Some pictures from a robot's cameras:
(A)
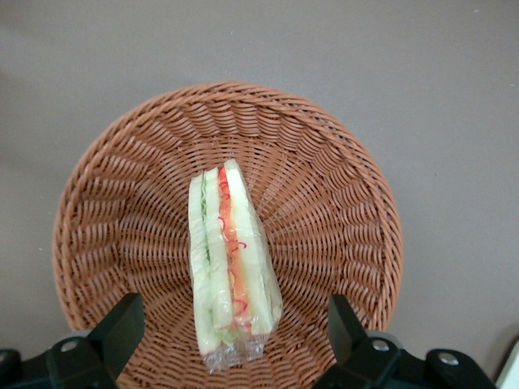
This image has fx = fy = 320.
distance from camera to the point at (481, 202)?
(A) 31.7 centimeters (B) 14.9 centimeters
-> A
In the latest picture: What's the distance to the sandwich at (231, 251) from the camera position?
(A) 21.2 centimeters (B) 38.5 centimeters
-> A
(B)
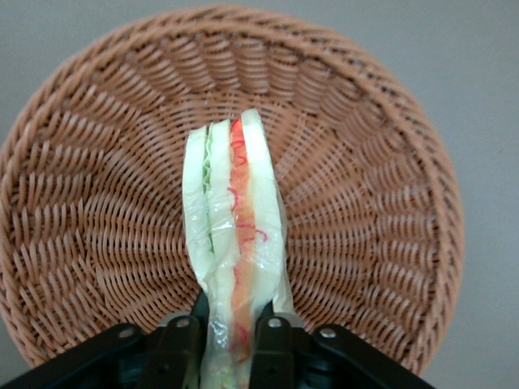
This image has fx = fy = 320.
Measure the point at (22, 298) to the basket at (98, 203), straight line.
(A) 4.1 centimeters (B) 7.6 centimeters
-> B
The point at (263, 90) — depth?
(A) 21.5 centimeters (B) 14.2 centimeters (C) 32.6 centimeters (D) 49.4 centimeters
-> A
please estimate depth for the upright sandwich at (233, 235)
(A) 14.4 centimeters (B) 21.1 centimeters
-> A
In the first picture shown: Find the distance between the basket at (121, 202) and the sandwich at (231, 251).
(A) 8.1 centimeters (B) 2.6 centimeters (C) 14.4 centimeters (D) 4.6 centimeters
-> C
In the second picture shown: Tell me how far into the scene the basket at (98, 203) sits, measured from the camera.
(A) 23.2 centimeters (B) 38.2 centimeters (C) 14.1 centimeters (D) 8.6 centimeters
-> A
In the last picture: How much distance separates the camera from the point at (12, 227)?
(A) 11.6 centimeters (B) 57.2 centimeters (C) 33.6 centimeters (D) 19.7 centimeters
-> D
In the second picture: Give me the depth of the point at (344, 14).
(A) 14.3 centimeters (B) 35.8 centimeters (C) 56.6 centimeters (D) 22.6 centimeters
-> D
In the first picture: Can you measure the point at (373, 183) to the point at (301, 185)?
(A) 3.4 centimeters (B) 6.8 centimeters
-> B
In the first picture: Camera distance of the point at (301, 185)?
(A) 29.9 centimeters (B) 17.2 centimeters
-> A
